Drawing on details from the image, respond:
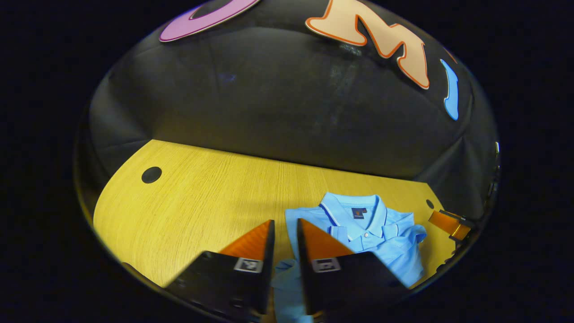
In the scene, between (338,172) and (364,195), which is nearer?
(364,195)

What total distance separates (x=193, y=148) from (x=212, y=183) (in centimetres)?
13.4

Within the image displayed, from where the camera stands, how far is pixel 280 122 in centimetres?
25.5

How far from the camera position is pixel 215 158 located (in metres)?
0.282

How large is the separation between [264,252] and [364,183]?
1.057ft

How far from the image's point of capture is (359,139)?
0.933 feet

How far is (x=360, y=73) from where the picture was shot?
0.181 m

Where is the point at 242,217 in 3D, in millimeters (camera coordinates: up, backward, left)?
(-89, -190, 65)

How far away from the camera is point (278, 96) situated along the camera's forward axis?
21.8 cm

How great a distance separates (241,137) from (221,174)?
0.304ft

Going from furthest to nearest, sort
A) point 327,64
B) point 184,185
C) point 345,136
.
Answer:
point 345,136, point 184,185, point 327,64

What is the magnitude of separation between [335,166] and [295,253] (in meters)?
0.250

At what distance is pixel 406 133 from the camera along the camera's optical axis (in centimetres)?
25.8

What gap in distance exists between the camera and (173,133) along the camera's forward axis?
9.86 inches

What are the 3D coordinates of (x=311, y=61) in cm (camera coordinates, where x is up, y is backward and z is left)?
(18.7, -17.3, -3.9)

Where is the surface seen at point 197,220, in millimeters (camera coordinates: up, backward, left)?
(-92, -163, 129)

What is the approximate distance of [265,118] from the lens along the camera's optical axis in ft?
0.811

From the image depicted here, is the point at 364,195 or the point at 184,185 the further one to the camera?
the point at 364,195

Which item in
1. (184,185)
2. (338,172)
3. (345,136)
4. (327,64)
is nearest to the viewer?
(327,64)

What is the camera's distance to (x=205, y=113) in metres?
0.227

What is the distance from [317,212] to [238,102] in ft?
0.832

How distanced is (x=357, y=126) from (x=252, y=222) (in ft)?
0.912

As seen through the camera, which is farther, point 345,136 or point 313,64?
point 345,136
